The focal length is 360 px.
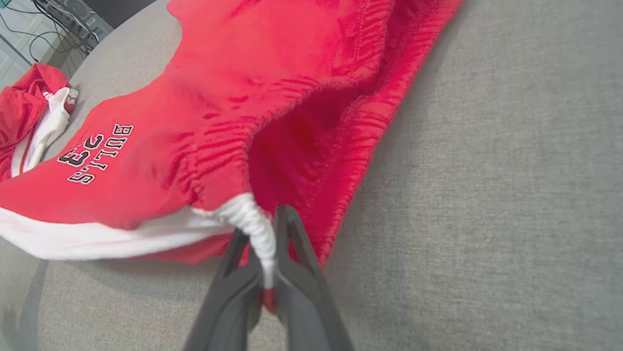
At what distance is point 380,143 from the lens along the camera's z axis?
161mm

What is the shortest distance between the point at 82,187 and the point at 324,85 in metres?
0.184

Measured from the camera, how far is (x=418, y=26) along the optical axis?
0.172 metres

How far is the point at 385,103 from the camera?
15.6 centimetres

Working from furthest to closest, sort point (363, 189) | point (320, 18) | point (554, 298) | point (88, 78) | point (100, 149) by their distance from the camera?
point (88, 78) → point (100, 149) → point (320, 18) → point (363, 189) → point (554, 298)

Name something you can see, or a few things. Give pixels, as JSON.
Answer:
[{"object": "garment", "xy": [264, 83]}]

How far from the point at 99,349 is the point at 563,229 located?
0.827 feet

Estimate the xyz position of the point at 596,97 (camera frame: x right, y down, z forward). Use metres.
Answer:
(0.093, -0.025, 0.130)

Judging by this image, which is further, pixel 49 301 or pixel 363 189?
pixel 49 301

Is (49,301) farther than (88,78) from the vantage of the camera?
No

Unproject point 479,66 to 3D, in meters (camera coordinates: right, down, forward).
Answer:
(0.067, -0.044, 0.156)

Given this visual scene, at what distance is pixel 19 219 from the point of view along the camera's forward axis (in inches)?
8.55

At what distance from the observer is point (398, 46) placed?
171 millimetres

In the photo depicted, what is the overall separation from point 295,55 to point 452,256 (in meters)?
0.126

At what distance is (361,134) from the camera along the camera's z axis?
0.152 metres

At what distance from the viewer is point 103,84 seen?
1.290 ft

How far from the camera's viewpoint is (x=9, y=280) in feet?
1.037

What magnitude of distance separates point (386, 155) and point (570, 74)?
0.221 feet
